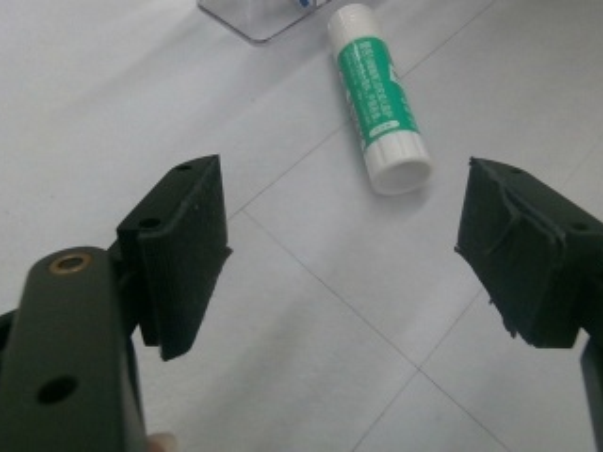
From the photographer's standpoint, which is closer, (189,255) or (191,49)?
(189,255)

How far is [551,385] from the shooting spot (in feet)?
0.443

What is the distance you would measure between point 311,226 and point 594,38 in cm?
19.3

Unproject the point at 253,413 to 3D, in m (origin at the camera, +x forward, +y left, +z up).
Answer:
(0.135, 0.016, -0.062)

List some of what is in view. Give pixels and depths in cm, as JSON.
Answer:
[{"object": "glue stick", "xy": [377, 100], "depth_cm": 16.7}]

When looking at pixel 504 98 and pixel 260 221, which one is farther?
pixel 504 98

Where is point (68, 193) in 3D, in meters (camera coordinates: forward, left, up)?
(0.180, 0.101, 0.014)

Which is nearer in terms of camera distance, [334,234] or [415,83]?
[334,234]

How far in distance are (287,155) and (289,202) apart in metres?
0.025

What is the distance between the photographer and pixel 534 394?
0.440 ft

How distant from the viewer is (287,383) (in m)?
0.140

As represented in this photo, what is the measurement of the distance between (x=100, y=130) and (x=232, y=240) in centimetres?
9.0

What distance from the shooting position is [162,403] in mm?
138

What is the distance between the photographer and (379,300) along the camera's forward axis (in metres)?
0.152

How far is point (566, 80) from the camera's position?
202 millimetres

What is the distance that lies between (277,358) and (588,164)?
159mm

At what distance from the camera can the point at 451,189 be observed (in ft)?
0.569

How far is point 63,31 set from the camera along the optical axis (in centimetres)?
23.4
